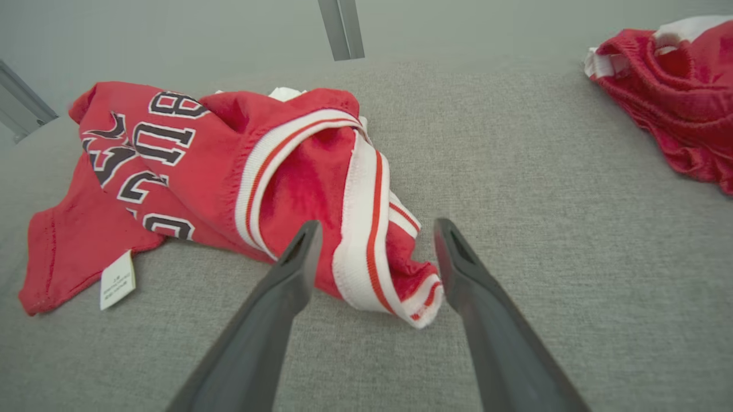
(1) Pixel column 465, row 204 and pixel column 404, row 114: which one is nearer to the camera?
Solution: Pixel column 465, row 204.
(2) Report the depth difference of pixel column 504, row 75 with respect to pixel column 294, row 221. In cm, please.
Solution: 11.9 cm.
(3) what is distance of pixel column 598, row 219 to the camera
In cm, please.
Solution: 15.0 cm.
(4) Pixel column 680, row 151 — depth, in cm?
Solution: 15.7 cm.
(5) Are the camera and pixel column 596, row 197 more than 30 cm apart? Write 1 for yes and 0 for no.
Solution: 0
